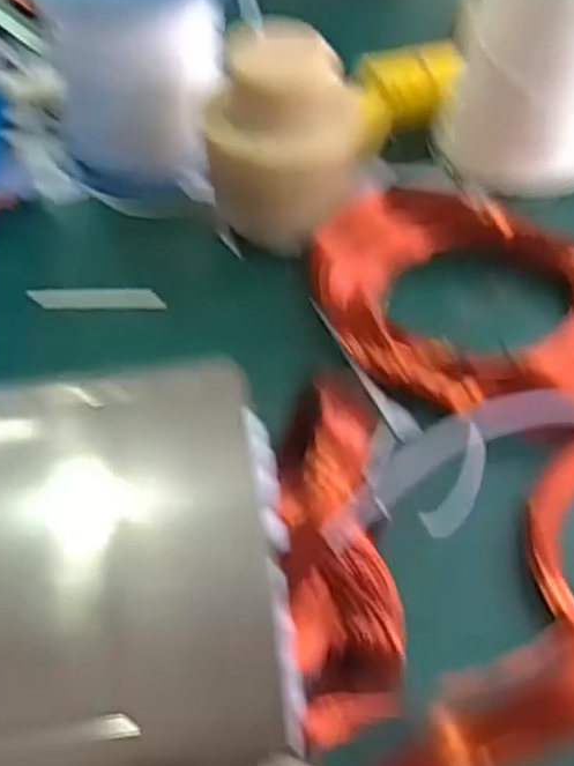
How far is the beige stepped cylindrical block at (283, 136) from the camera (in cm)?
53.7
